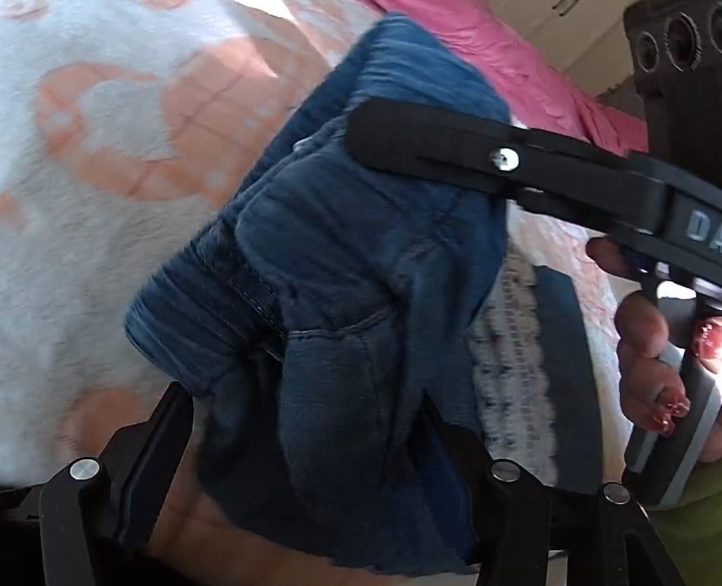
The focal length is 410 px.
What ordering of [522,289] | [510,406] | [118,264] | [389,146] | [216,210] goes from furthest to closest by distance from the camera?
[522,289] → [510,406] → [216,210] → [118,264] → [389,146]

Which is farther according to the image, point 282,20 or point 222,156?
point 282,20

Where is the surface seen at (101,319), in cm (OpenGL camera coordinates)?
(-8.5, -0.9, -11.5)

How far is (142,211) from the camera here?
141mm

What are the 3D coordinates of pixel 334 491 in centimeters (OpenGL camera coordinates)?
(-0.6, -5.7, -10.6)

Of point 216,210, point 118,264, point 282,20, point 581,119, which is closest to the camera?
point 118,264

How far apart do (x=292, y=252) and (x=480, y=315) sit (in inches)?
6.04

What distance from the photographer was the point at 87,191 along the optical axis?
0.415ft

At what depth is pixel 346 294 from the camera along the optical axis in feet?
0.323

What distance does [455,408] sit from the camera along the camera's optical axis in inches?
7.32

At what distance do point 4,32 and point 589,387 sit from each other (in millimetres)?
471

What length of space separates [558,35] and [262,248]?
321.4 centimetres

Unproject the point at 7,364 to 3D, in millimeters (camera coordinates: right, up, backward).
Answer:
(-106, -23, -87)

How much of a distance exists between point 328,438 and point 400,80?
3.95 inches

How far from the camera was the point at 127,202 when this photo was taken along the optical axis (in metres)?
0.138

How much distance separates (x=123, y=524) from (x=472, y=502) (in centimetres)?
6.6

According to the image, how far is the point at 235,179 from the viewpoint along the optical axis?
7.14 inches

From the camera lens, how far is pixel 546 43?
233.1 cm

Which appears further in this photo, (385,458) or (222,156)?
(222,156)

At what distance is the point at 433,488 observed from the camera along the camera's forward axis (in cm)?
9.0

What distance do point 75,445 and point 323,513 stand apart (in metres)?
0.080

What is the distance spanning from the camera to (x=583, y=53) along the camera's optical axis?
232.6 cm
